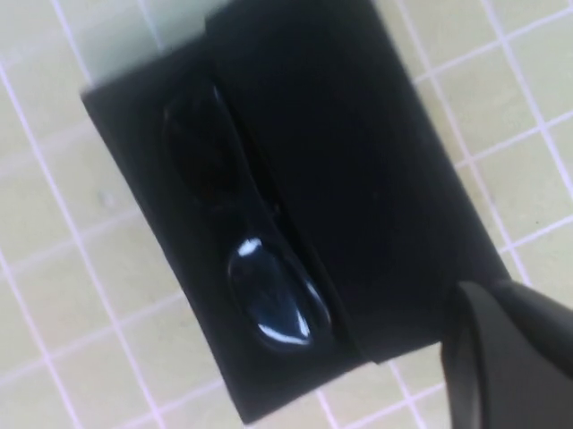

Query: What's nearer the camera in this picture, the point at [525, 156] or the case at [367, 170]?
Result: The case at [367, 170].
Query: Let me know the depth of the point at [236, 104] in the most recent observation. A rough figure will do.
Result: 24 cm.
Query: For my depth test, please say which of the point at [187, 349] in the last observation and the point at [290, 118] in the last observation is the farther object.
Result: The point at [187, 349] in the last observation.
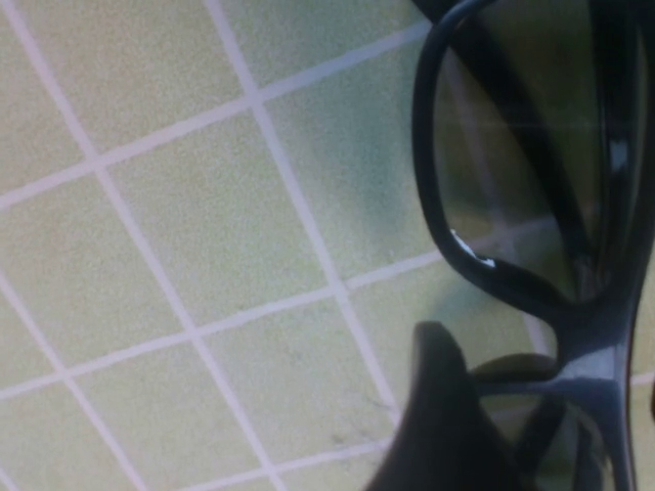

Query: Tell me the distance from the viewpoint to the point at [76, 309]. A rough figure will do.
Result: 16 cm.
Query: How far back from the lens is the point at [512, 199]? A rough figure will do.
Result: 14 cm.
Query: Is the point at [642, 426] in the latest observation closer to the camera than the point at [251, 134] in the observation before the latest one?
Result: Yes.
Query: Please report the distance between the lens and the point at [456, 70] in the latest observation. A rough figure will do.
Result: 13 cm.
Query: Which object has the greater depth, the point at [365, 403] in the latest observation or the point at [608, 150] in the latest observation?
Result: The point at [365, 403] in the latest observation.
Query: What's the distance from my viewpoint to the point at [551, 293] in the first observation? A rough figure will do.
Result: 28 cm.
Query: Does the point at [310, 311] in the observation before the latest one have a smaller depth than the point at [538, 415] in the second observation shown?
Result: No.
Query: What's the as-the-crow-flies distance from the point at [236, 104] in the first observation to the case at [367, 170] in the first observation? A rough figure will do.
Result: 7 cm.
